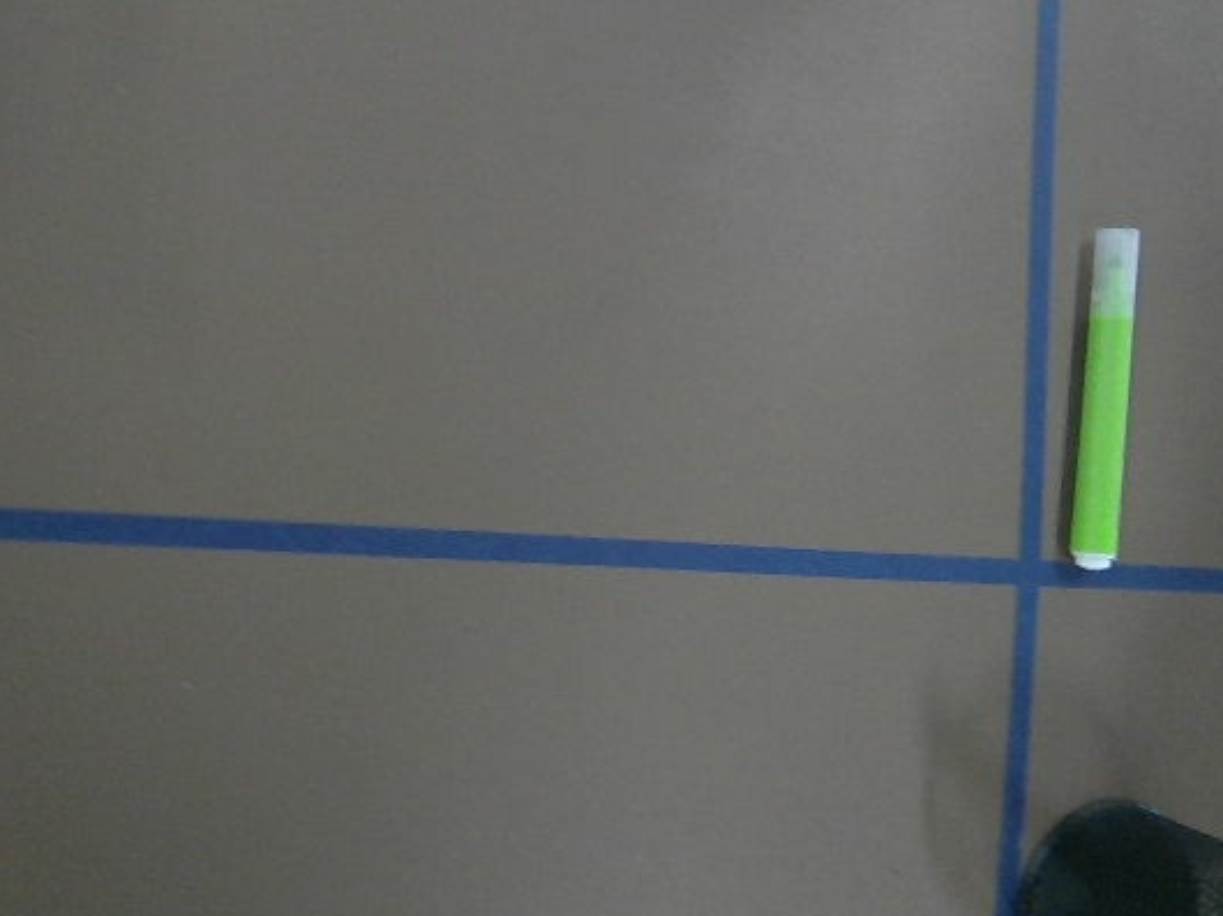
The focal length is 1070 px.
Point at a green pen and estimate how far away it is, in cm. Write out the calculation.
Position in the image: (1113, 278)
Edge pixels: (1092, 569), (1118, 228)
Span in the image = √((1118 − 1092)² + (569 − 228)²) = 342 px
Real span ≈ 13.7 cm
Depth = focal length × real span ÷ span in the image = 1070 × 13.7 ÷ 342 = 42.9 cm
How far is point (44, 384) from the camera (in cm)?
33.2
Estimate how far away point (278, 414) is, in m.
0.348
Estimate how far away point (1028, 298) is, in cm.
41.9
